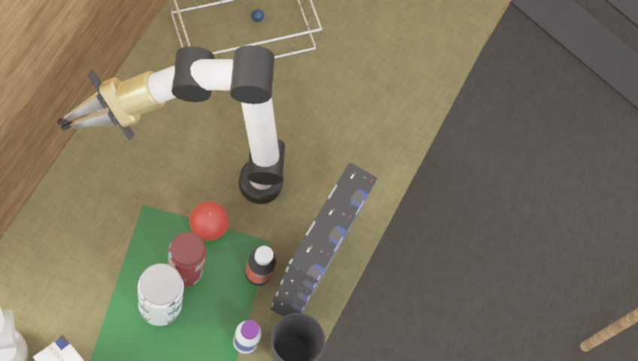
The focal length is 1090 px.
What's the distance to the bottle near (260, 265) from the camera position? 1.86 metres
What's the range from the camera to the ball near (257, 15)? 2.11 metres
the depth at pixel (80, 89)? 2.43 metres
I want to know how far the ball near (257, 15) is from the bottle near (260, 265). 0.53 metres
What distance is the cup near (297, 338) from the camera at? 1.91 metres
Pixel (509, 183) or pixel (294, 53): which one is farther away from the camera? pixel (509, 183)
